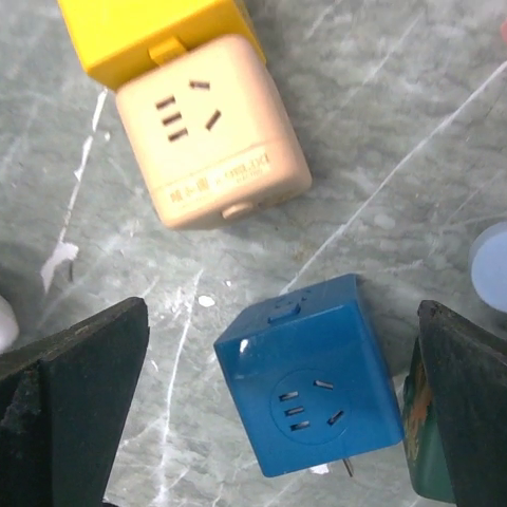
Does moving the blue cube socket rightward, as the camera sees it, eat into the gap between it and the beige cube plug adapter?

no

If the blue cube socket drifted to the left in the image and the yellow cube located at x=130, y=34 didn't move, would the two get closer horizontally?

yes

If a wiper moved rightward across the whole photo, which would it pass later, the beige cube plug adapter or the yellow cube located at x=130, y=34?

the beige cube plug adapter

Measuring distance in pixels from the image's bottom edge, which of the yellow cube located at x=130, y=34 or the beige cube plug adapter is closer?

the beige cube plug adapter

